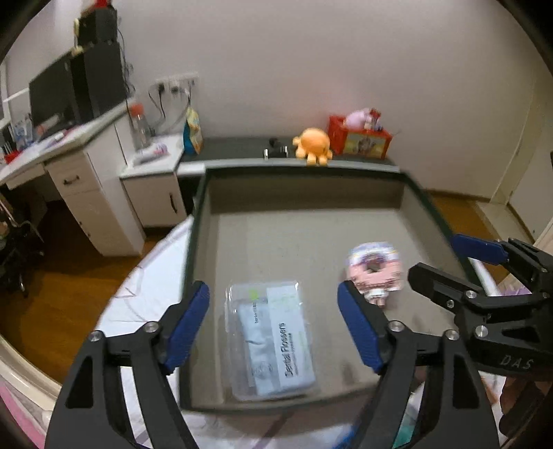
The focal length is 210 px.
range to the dental flosser box at 273,340: 13 centimetres
far object the grey tray at 311,238 vs the donut at 375,271: the grey tray
viewer distance to the spot at 182,312: 8 centimetres
the spot at 105,182 depth from viewpoint: 70 centimetres
the spot at 250,334 camera range: 13 centimetres
the spot at 370,108 depth (from camera): 105 centimetres
depth reading for the spot at 410,318: 17 centimetres
distance from camera to the spot at 240,206: 26 centimetres
